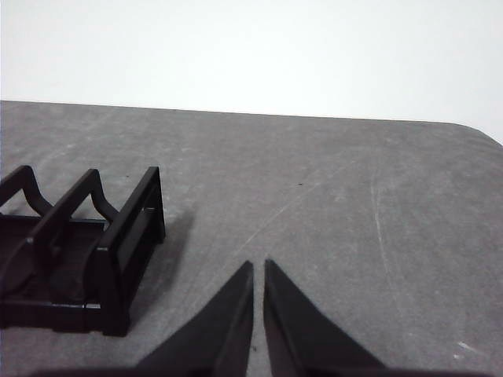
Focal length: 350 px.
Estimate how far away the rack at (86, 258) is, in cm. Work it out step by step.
Actual span ~ 12.3 cm
Edges: (81, 332), (83, 175)
Span in the image = sqrt((83 - 81)**2 + (332 - 175)**2) = 157 px
Depth = focal length * actual span / span in the image = 350 * 12.3 / 157 = 27.4 cm
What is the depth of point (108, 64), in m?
0.683
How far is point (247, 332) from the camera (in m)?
0.101
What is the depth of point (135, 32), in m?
0.656
